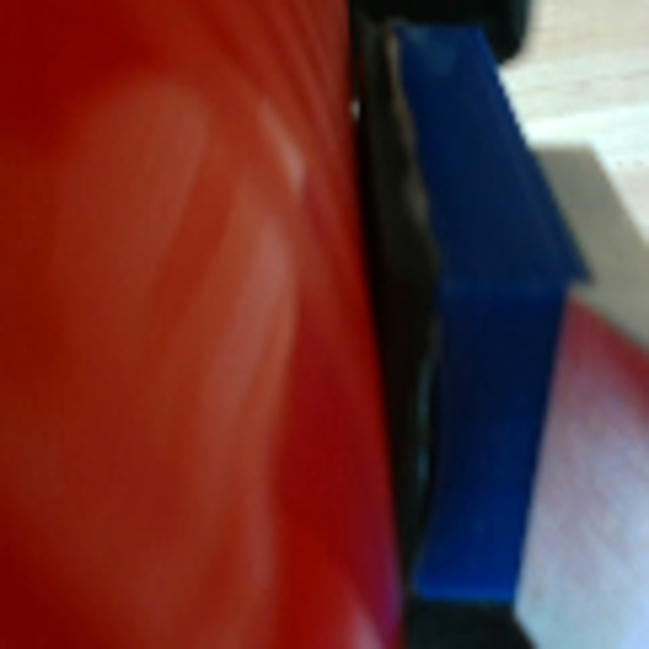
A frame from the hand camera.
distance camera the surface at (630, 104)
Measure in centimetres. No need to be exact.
Approximately 35 cm.
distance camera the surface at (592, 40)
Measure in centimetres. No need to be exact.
Approximately 33 cm.
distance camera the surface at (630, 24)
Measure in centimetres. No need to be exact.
Approximately 33 cm.
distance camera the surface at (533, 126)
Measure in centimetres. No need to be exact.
Approximately 37 cm.
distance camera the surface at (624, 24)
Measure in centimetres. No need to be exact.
Approximately 33 cm.
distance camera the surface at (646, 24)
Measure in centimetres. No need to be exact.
Approximately 33 cm.
